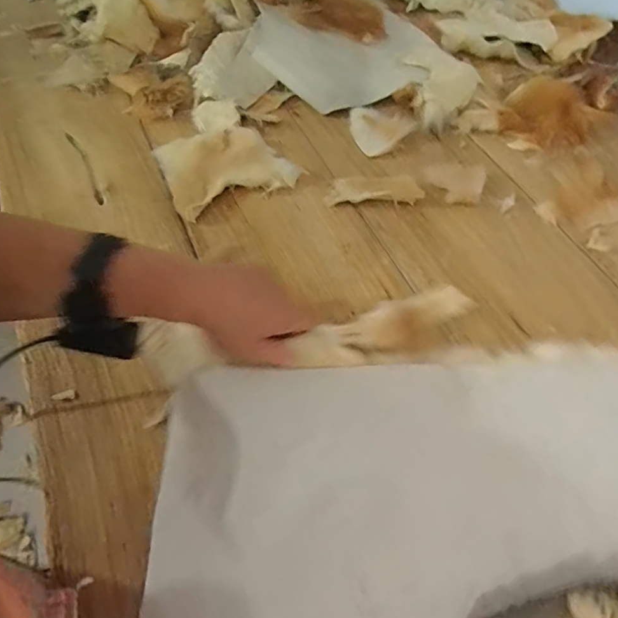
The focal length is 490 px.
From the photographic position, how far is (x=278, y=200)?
0.64 metres

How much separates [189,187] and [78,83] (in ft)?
1.02

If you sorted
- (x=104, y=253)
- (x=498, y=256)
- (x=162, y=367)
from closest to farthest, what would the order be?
(x=104, y=253), (x=162, y=367), (x=498, y=256)

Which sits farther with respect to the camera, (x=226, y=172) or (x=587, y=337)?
(x=226, y=172)

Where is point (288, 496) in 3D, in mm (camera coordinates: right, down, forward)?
(-19, 166, 455)

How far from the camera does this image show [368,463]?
0.46 metres

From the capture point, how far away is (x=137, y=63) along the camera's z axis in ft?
2.50

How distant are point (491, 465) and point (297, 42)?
0.67 m

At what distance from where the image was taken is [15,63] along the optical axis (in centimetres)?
77.8

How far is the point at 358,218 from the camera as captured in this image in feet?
2.05

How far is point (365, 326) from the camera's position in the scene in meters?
0.52

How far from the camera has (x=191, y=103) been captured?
0.73 m

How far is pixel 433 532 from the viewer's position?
1.447 ft

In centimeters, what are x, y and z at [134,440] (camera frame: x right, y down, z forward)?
(-16.7, 12.5, 48.0)

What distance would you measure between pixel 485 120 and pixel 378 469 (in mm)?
513

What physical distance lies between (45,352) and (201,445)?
0.21 meters

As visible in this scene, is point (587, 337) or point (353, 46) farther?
point (353, 46)

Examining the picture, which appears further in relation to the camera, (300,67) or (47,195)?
(300,67)

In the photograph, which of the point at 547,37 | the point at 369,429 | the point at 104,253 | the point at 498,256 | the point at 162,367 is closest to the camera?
the point at 104,253

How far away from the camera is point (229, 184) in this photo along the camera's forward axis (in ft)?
2.10

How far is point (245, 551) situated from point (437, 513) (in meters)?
0.17

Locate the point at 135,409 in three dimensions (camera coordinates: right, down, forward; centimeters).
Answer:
(-17.3, 9.8, 49.7)

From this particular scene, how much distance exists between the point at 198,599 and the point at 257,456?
0.12 m
